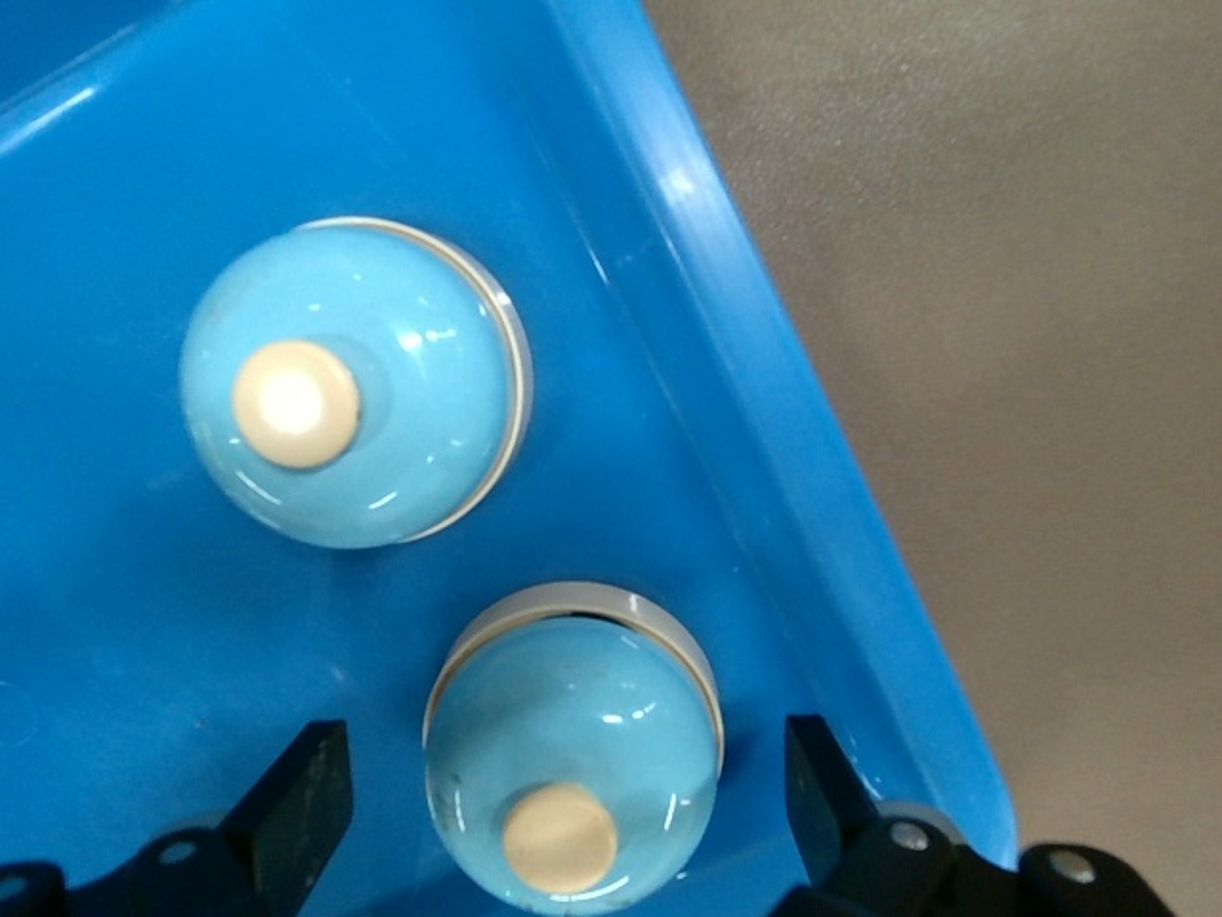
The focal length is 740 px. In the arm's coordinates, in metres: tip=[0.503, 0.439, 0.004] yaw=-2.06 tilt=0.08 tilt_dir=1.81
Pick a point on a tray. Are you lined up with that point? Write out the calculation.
Tray: at (684, 472)
Spot straight below the gripper: (566, 730)
Offset right in the image ≈ 0.026 m
Offset up in the image ≈ 0.057 m
Image right, in the arm's axes = (cos(yaw), sin(yaw)) = (cos(-2.06), sin(-2.06)) = (-0.470, -0.883)
Image up, in the arm's axes = (-sin(yaw), cos(yaw)) = (0.883, -0.470)
Move = offset right · image right + offset up · image up = 0.026 · (-0.470, -0.883) + 0.057 · (0.883, -0.470) = (0.038, -0.050) m
Goal = tip + move = (0.503, 0.439) + (0.038, -0.050) = (0.541, 0.389) m
Distance to move = √(0.038² + (-0.050)²) = 0.063 m
Lined up (within 0.02 m)? 0.063 ≥ 0.02, so no
